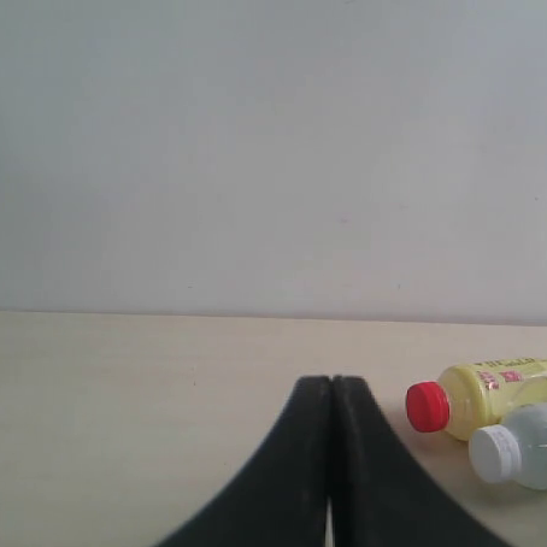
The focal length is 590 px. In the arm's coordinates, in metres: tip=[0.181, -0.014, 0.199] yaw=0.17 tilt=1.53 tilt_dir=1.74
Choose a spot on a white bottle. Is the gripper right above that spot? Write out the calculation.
White bottle: at (545, 446)
Where the gripper would land: below the image
Gap right in the image ≈ 0.173 m
Gap up in the image ≈ 0.253 m
Image right, in the arm's axes = (cos(yaw), sin(yaw)) = (cos(0.17), sin(0.17)) = (0.986, 0.169)
Image up, in the arm's axes = (-sin(yaw), cos(yaw)) = (-0.169, 0.986)
Move = gap right · image right + gap up · image up = 0.173 · (0.986, 0.169) + 0.253 · (-0.169, 0.986) = (0.128, 0.279) m
Target = tip + move = (0.181, -0.014) + (0.128, 0.279) = (0.309, 0.265) m
Distance to move = √(0.128² + 0.279²) = 0.307 m
Lined up (within 0.02 m)? 0.307 ≥ 0.02, so no
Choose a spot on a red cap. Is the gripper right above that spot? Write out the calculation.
Red cap: at (427, 406)
Where the gripper would land: below the image
Gap right in the image ≈ 0.098 m
Gap up in the image ≈ 0.309 m
Image right, in the arm's axes = (cos(yaw), sin(yaw)) = (cos(0.17), sin(0.17)) = (0.986, 0.169)
Image up, in the arm's axes = (-sin(yaw), cos(yaw)) = (-0.169, 0.986)
Move = gap right · image right + gap up · image up = 0.098 · (0.986, 0.169) + 0.309 · (-0.169, 0.986) = (0.044, 0.321) m
Target = tip + move = (0.181, -0.014) + (0.044, 0.321) = (0.225, 0.307) m
Distance to move = √(0.044² + 0.321²) = 0.324 m
Lined up (within 0.02 m)? 0.324 ≥ 0.02, so no
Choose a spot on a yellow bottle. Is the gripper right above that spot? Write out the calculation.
Yellow bottle: at (472, 394)
Where the gripper would land: below the image
Gap right in the image ≈ 0.134 m
Gap up in the image ≈ 0.312 m
Image right, in the arm's axes = (cos(yaw), sin(yaw)) = (cos(0.17), sin(0.17)) = (0.986, 0.169)
Image up, in the arm's axes = (-sin(yaw), cos(yaw)) = (-0.169, 0.986)
Move = gap right · image right + gap up · image up = 0.134 · (0.986, 0.169) + 0.312 · (-0.169, 0.986) = (0.079, 0.330) m
Target = tip + move = (0.181, -0.014) + (0.079, 0.330) = (0.260, 0.316) m
Distance to move = √(0.079² + 0.330²) = 0.339 m
Lined up (within 0.02 m)? 0.339 ≥ 0.02, so no
